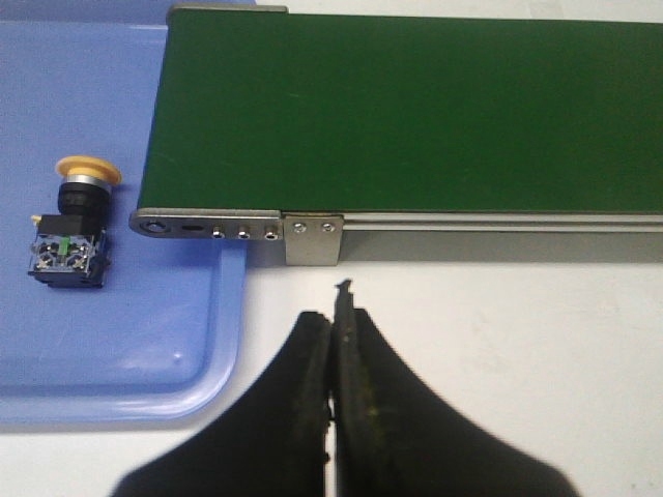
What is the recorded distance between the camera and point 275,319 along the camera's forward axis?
1.050ft

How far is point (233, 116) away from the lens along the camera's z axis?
0.289 metres

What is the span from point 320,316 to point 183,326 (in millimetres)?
226

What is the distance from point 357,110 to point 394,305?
0.126 m

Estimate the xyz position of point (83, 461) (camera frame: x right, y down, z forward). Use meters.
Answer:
(-0.134, 0.125, 0.277)

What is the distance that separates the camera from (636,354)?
326 millimetres

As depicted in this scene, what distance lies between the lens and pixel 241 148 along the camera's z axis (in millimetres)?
281

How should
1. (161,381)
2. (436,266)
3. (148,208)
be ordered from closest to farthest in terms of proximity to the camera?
(148,208) → (161,381) → (436,266)

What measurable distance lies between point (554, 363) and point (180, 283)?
0.787 ft

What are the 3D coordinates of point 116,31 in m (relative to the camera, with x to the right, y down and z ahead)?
(-0.165, -0.150, 0.395)

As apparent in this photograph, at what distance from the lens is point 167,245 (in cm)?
33.4

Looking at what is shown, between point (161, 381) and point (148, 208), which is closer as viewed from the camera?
point (148, 208)

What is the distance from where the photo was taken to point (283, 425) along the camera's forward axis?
67 mm

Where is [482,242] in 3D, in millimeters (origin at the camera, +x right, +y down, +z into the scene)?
(103, 10, 350)

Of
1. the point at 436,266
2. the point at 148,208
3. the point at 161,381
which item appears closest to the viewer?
the point at 148,208

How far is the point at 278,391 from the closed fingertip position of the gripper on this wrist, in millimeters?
41

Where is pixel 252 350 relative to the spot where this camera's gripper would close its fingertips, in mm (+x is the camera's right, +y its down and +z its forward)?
(-48, 41, 194)

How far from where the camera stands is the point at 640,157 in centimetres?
29.0

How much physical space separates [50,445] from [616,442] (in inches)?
12.62

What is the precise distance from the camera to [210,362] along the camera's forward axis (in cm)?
28.1

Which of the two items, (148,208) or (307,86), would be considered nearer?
(148,208)

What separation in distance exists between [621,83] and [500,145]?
9.1 cm

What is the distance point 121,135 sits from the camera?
0.363 m

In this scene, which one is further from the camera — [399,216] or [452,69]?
[452,69]

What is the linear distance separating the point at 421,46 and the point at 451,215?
0.379 feet

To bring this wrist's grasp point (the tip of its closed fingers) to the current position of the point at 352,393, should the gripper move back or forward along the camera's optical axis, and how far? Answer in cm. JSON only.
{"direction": "back", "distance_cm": 3.6}

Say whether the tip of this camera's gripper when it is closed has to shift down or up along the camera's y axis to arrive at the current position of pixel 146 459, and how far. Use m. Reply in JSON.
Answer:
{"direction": "down", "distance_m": 0.093}
